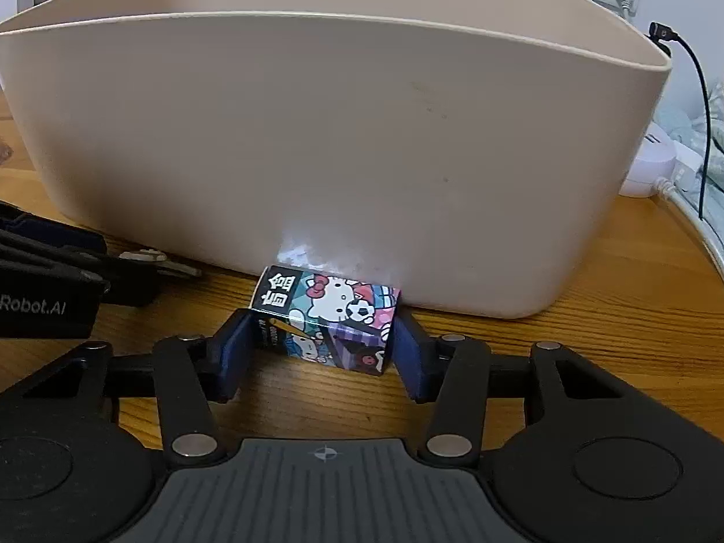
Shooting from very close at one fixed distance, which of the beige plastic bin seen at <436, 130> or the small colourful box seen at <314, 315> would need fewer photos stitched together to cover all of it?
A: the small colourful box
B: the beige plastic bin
A: the small colourful box
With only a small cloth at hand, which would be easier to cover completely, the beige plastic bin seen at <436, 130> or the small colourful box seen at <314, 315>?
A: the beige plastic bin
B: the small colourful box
B: the small colourful box
